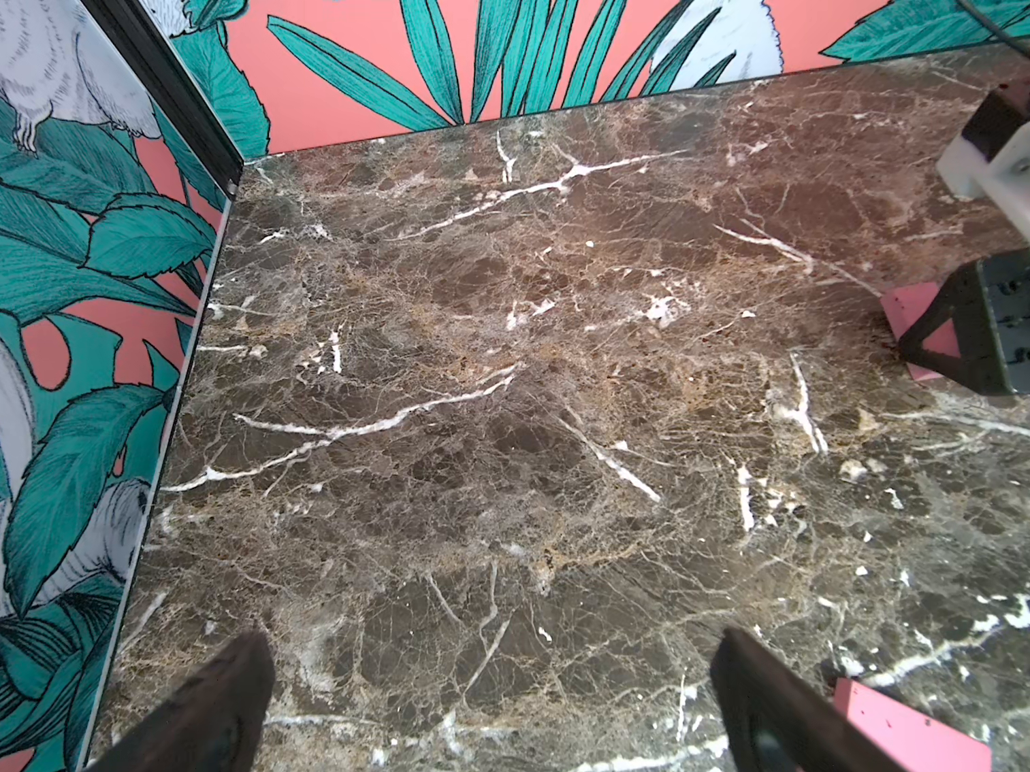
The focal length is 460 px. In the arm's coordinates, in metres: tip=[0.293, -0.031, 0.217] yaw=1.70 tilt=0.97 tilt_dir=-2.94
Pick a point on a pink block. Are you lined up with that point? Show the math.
Pink block: at (907, 301)
Spot straight below the gripper: (529, 656)
Error right in the picture: about 0.274 m
Error up in the picture: about 0.203 m
Picture right, in the arm's axes = (cos(yaw), sin(yaw)) = (cos(1.70), sin(1.70)) = (-0.129, 0.992)
Picture up, in the arm's axes = (-sin(yaw), cos(yaw)) = (-0.992, -0.129)
Move = error right * picture right + error up * picture up = 0.274 * (-0.129, 0.992) + 0.203 * (-0.992, -0.129) = (-0.237, 0.246) m
Target = tip + move = (0.293, -0.031) + (-0.237, 0.246) = (0.056, 0.215) m
Length of the move = sqrt((-0.237)^2 + 0.246^2) = 0.342 m
Lined up (within 0.02 m)? 0.342 >= 0.02, so no
